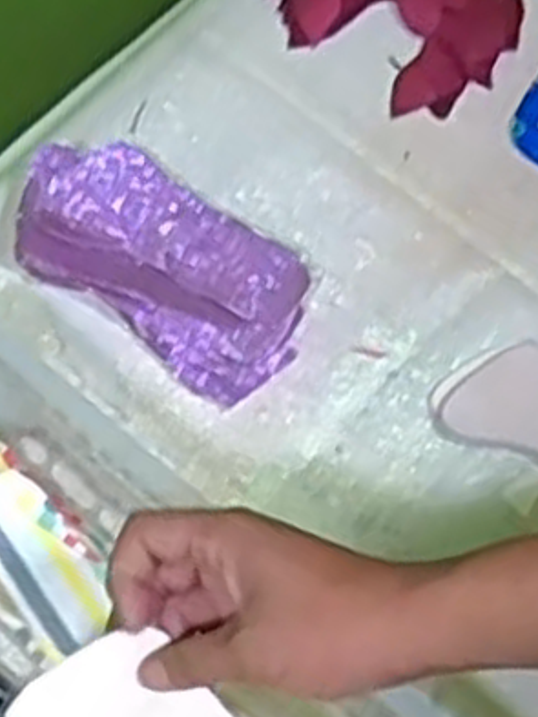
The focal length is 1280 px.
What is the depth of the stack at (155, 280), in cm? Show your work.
Edge pixels: (26, 176), (290, 354)
True span ~ 19.3 cm
Apparent span = sqrt((290 - 26)**2 + (354 - 176)**2) = 318 px
Depth = focal length * true span / apparent span = 1280 * 19.3 / 318 = 77.7 cm
